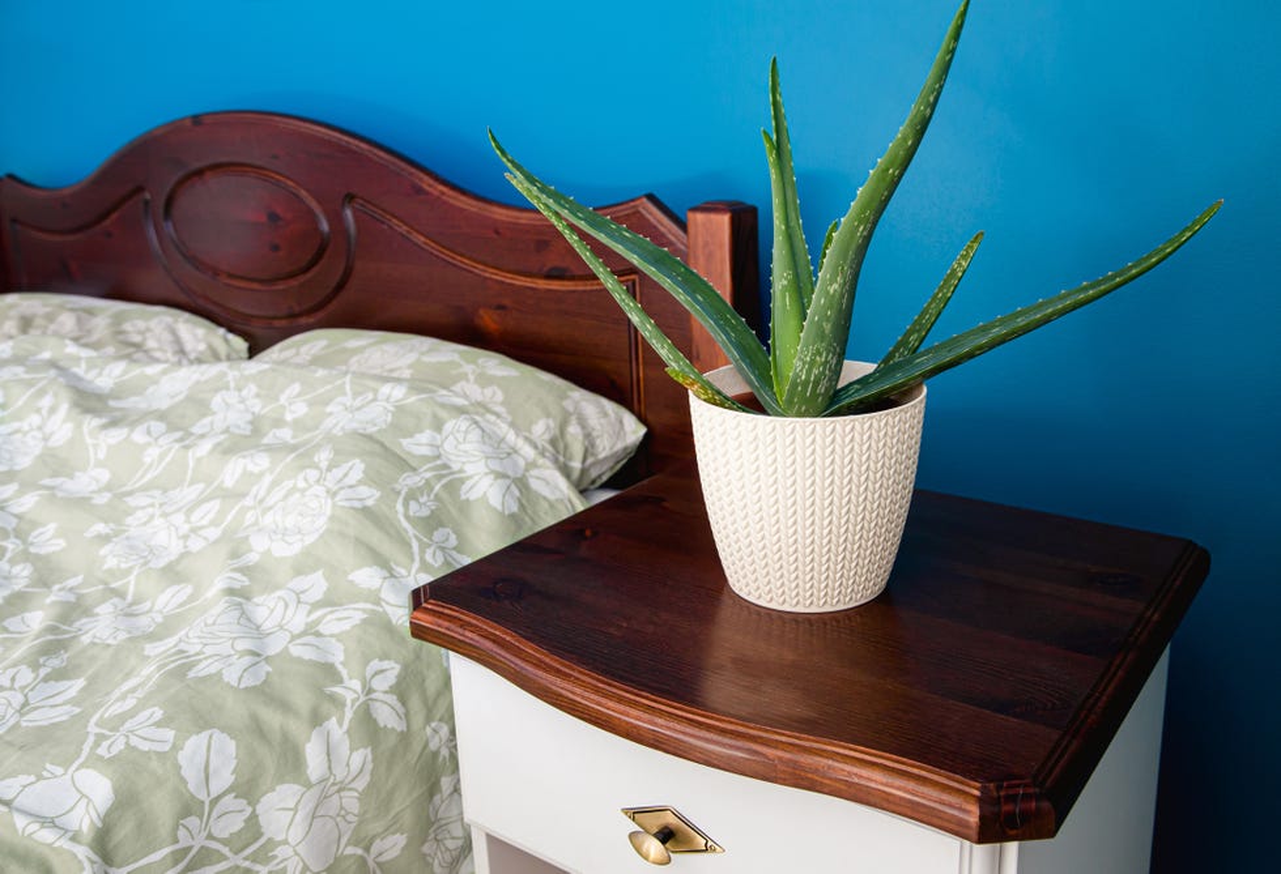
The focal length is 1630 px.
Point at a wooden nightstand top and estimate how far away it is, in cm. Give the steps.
Pixel: (848, 682)
Opposite edges: (411, 623), (1149, 669)
Size in pixels = sqrt((1149 - 411)^2 + (669 - 623)^2) = 739 px
Actual size: about 49.0 cm
Distance from the camera = focal length * actual size / size in pixels = 1630 * 49.0 / 739 = 108.1 cm
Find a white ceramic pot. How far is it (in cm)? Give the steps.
Pixel: (808, 495)
Opposite edges: (698, 461), (902, 527)
Size in pixels = sqrt((902 - 698)^2 + (527 - 461)^2) = 214 px
Actual size: about 14.4 cm
Distance from the camera = focal length * actual size / size in pixels = 1630 * 14.4 / 214 = 109.7 cm
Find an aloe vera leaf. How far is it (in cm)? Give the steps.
Pixel: (1001, 329)
Opposite edges: (829, 412), (1221, 204)
Size in pixels = sqrt((1221 - 829)^2 + (412 - 204)^2) = 444 px
Actual size: about 29.3 cm
Distance from the camera = focal length * actual size / size in pixels = 1630 * 29.3 / 444 = 107.6 cm
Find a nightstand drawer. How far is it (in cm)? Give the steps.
Pixel: (608, 776)
Opposite edges: (459, 753), (992, 866)
Size in pixels = sqrt((992 - 459)^2 + (866 - 753)^2) = 545 px
Actual size: about 37.1 cm
Distance from the camera = focal length * actual size / size in pixels = 1630 * 37.1 / 545 = 111.0 cm
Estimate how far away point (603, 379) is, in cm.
161.9
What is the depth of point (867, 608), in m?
1.129
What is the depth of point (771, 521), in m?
1.094
